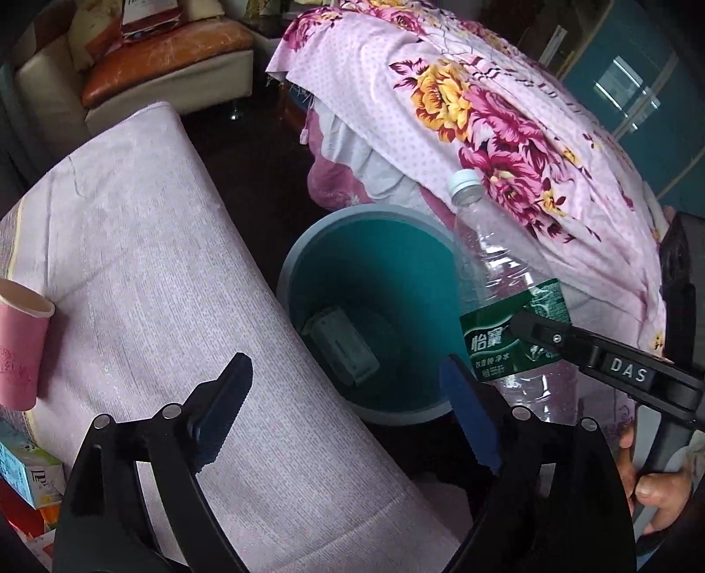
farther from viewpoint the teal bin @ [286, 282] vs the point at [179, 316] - the teal bin @ [286, 282]
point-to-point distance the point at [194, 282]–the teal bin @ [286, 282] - 9.2 centimetres
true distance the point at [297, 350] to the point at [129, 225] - 17.7 centimetres
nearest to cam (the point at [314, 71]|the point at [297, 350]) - the point at [297, 350]
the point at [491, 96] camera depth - 25.8 centimetres
